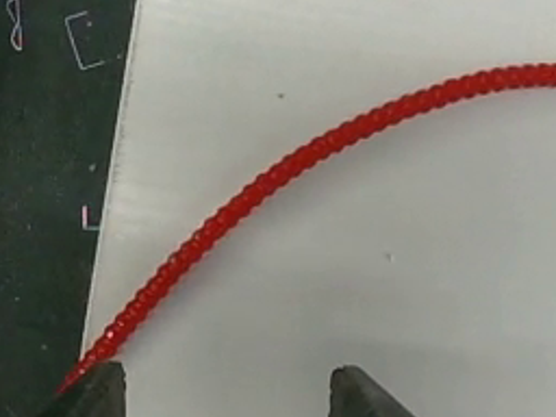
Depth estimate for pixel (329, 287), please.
0.201 m.
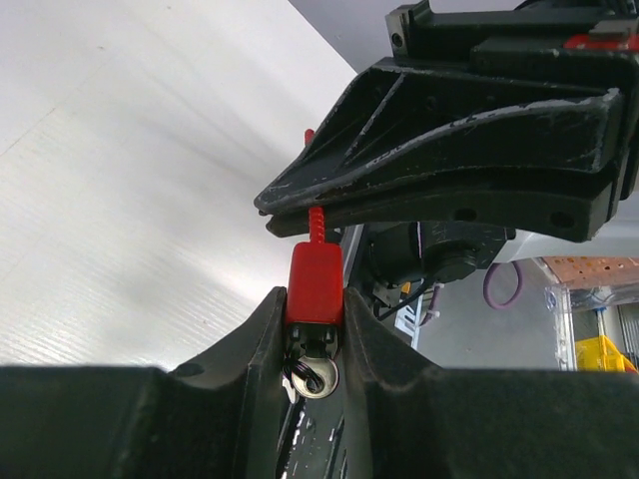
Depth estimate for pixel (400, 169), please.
0.138 m.
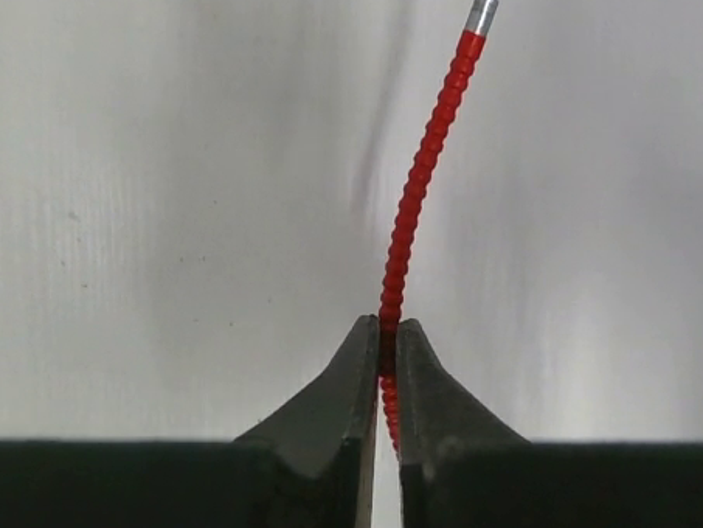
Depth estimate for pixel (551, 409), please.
0.218 m.
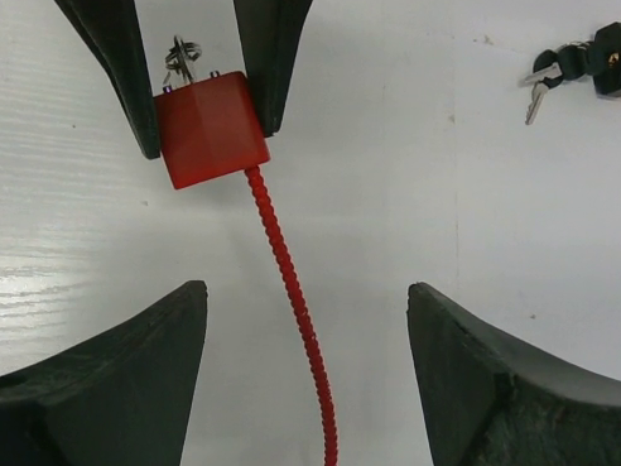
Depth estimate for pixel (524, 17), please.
0.321 m.
